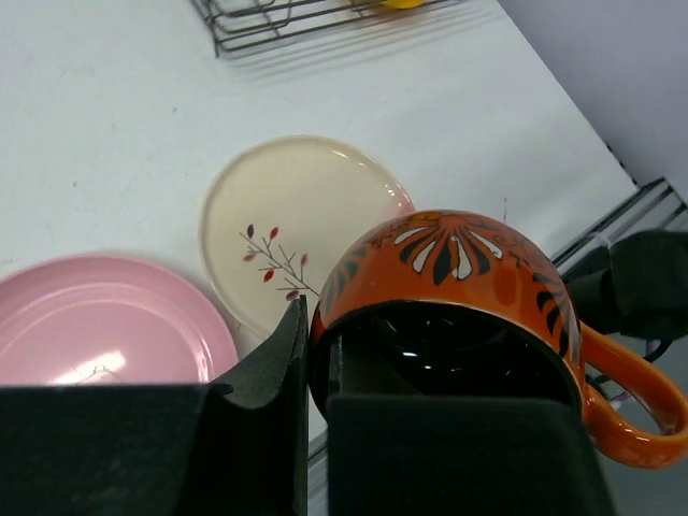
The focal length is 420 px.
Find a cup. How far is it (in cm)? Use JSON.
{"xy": [457, 300], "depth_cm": 9.7}
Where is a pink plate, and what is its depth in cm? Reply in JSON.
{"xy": [89, 317], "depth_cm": 31.6}
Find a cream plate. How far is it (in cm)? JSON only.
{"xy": [295, 199], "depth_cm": 39.4}
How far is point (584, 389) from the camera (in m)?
0.108
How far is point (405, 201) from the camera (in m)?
0.428
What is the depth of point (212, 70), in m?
0.417
